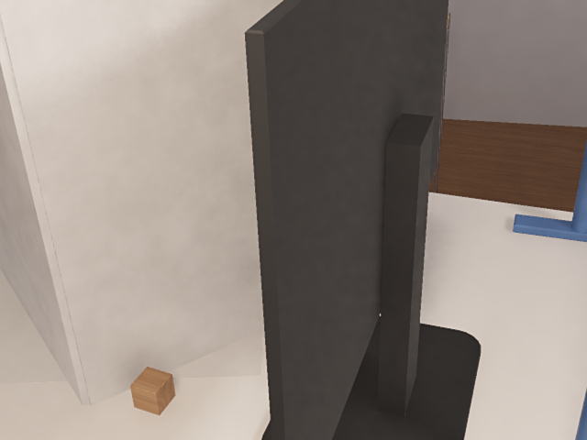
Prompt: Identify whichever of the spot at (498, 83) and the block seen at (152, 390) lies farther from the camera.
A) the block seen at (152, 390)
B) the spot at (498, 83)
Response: B

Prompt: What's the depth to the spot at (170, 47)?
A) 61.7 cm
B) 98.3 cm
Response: A

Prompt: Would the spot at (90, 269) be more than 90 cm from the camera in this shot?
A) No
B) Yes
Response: A

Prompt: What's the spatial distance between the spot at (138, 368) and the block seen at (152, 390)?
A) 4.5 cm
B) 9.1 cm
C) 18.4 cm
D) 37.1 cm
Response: A

